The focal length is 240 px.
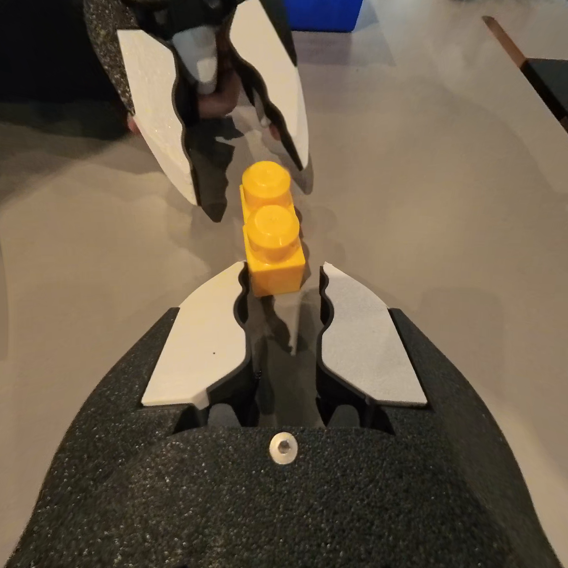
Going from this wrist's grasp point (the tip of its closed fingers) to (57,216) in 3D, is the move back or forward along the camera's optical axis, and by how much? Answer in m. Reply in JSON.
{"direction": "forward", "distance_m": 0.038}

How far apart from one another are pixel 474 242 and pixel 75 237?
0.302 m

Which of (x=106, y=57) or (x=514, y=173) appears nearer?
(x=106, y=57)

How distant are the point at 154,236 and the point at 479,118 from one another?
344 millimetres

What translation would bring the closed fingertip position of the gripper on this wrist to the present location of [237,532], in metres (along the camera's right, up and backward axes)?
(-0.007, -0.050, 0.105)

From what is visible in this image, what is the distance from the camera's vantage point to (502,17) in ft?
1.185

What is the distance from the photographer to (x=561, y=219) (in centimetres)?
20.2

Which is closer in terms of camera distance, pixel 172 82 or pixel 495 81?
pixel 172 82

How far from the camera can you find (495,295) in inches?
6.68

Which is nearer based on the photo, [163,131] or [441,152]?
[163,131]

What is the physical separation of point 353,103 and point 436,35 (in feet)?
0.699

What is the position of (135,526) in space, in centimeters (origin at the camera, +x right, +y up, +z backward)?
(-2.4, -3.9, -3.9)

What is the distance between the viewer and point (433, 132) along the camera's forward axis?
0.242 meters

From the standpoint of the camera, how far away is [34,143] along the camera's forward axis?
211mm

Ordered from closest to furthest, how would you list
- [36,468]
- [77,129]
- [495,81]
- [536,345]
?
1. [36,468]
2. [536,345]
3. [77,129]
4. [495,81]

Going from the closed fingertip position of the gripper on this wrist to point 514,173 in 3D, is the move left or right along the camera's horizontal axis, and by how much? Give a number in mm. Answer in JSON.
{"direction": "right", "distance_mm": 215}

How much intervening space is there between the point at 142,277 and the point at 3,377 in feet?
0.292

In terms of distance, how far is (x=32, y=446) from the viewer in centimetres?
12.3

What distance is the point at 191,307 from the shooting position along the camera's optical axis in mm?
93

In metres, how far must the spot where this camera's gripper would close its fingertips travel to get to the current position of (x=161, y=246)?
0.096

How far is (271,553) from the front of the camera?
3.6 centimetres

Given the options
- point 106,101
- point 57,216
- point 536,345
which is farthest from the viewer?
point 106,101

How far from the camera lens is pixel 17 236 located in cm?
17.2

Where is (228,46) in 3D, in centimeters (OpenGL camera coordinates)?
(-3.2, 13.9, -13.9)

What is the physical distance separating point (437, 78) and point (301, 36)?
17.9 centimetres

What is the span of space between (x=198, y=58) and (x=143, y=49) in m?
0.042

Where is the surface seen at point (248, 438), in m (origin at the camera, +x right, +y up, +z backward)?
(-0.007, -0.032, -0.050)
